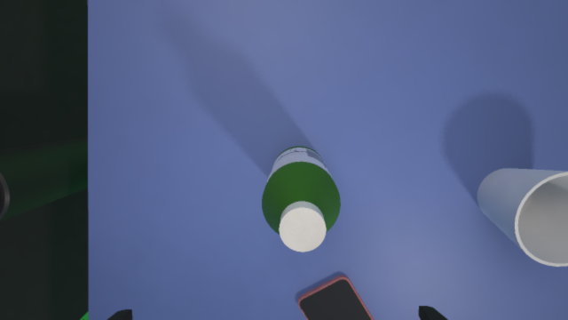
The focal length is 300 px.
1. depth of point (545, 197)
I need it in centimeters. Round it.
~34cm.
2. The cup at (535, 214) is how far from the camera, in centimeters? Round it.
~35cm.
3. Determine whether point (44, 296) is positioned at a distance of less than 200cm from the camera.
Yep.
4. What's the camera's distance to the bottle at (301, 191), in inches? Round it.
~9in.
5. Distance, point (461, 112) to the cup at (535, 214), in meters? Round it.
~0.14m.
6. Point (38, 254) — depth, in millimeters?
~633mm.
